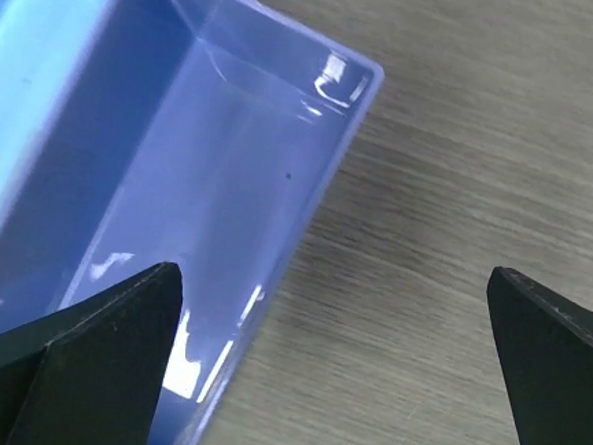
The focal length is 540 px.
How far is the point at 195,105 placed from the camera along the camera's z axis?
0.701 ft

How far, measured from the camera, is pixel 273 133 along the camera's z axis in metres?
0.211

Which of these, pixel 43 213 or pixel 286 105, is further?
pixel 286 105

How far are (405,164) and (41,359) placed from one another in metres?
0.154

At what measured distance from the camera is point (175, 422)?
0.215m

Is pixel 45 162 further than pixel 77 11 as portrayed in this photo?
No

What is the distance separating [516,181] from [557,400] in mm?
125

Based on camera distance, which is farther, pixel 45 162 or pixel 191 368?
pixel 191 368

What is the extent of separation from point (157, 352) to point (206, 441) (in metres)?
0.096

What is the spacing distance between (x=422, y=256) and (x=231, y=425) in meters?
0.101

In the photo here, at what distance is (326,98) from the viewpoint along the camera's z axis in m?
0.209

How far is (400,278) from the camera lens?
210mm

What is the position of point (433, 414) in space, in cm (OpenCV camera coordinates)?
(5.4, 7.6, 21.0)

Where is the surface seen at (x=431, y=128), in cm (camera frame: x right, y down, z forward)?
(5.4, -3.7, 20.9)

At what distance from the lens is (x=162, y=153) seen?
215 millimetres

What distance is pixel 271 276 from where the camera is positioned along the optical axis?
21.1 cm

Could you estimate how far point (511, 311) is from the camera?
0.126 meters

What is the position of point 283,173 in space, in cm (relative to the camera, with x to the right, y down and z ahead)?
(-0.5, -1.9, 21.1)

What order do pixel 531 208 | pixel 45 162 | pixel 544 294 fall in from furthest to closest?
pixel 531 208
pixel 45 162
pixel 544 294

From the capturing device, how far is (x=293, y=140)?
210mm

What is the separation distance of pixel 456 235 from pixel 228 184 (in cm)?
9.2

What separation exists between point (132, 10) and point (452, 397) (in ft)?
0.588

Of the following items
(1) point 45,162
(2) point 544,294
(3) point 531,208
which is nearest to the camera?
(2) point 544,294
